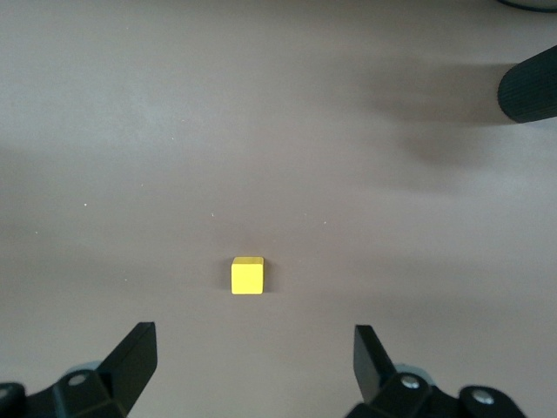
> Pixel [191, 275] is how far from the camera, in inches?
23.2 in
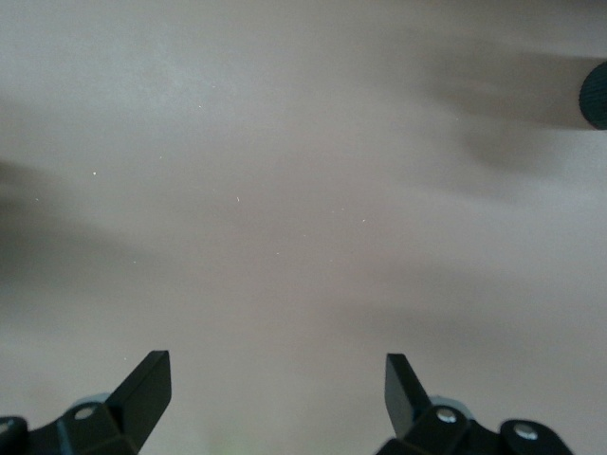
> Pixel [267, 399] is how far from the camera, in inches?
24.1 in
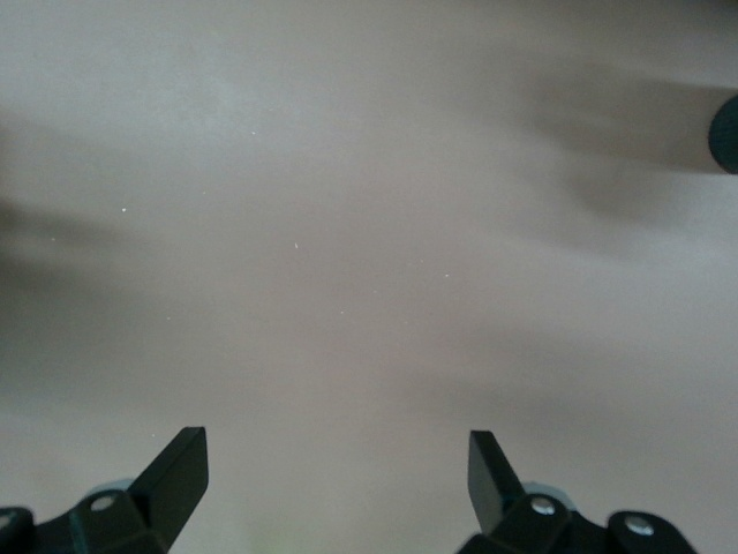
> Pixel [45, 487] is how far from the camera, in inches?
24.7 in
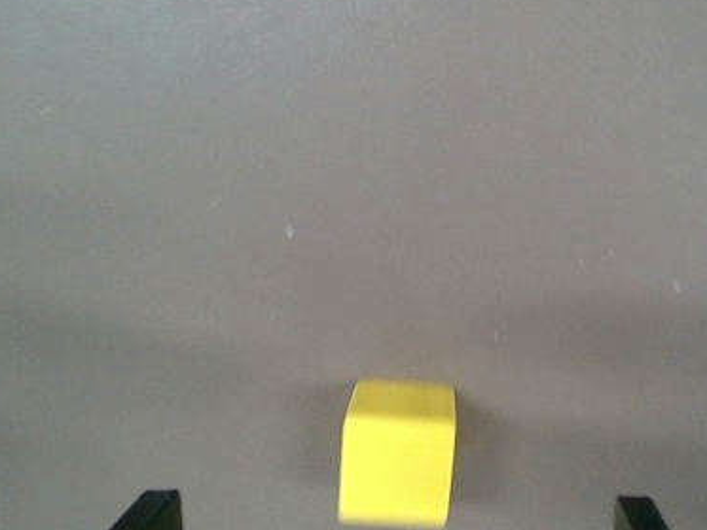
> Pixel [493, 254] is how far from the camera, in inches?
13.9 in
